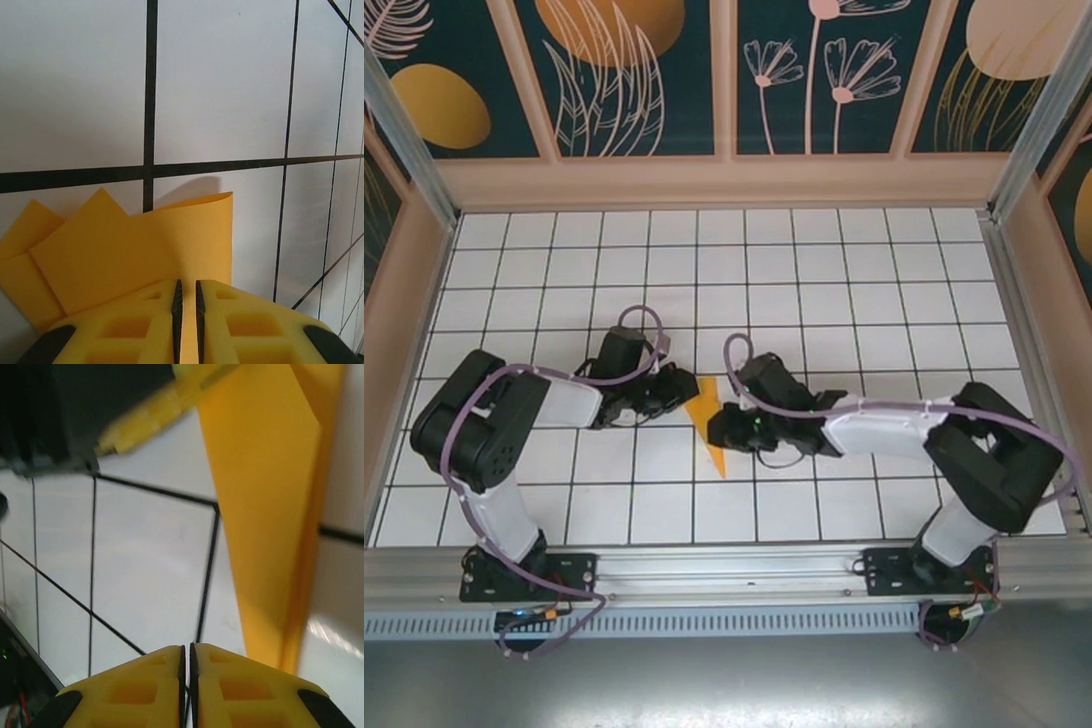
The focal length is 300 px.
**How far from the tips of my gripper is the paper at (118, 251)?
Options: 3.0 centimeters | 27.9 centimeters | 6.4 centimeters | 13.3 centimeters**
3.0 centimeters

